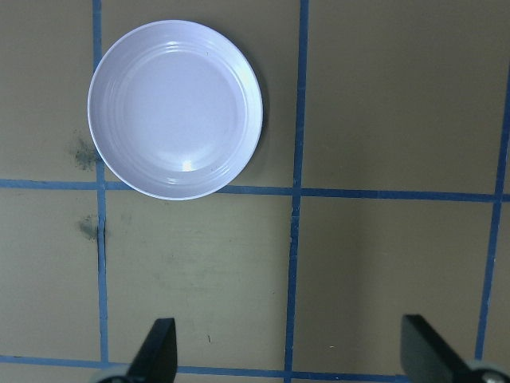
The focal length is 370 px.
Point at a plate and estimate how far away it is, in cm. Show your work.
Location: (176, 99)
Opposite edges: (174, 20), (174, 199)
Span in the image = 199 − 20 = 179 px
Physical span ≈ 19.7 cm
Distance from the camera = focal length × physical span / span in the image = 370 × 19.7 / 179 = 40.7 cm
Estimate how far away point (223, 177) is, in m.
0.43
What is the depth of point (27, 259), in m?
0.47
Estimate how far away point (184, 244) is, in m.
0.46
